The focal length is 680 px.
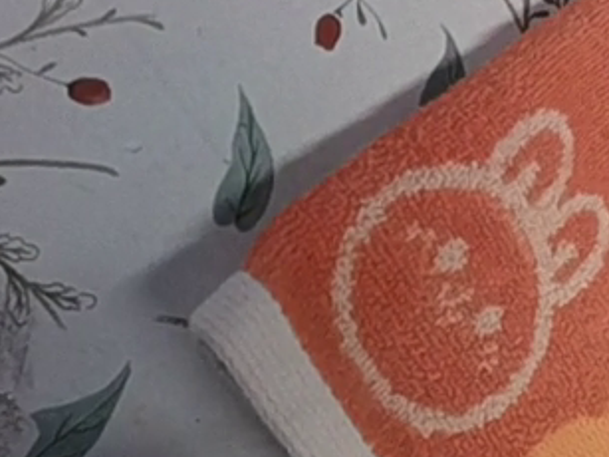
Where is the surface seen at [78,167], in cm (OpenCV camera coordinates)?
(-4.1, -1.1, 11.9)

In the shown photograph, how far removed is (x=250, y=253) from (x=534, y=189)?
0.191ft

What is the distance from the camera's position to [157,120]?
124 millimetres

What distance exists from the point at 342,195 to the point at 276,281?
20 millimetres

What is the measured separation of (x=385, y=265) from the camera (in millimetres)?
119

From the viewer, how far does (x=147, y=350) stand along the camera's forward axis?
118 mm

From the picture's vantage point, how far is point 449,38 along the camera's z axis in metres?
0.143

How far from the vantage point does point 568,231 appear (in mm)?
133

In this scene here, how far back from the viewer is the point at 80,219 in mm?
118

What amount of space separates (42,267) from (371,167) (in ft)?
0.203

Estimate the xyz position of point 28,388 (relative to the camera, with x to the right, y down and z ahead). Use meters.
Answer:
(-0.049, 0.028, 0.111)

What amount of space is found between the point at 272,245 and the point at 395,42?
0.055m

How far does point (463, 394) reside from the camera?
0.124 m

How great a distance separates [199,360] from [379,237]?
3.9 centimetres

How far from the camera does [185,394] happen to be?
0.119 metres

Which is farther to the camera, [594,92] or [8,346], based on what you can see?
[594,92]

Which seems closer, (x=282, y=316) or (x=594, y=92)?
(x=282, y=316)

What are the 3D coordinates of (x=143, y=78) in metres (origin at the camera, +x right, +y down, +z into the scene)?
(-0.030, -0.029, 0.124)

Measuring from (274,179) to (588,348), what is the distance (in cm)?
7.4

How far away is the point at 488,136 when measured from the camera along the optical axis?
0.127 m
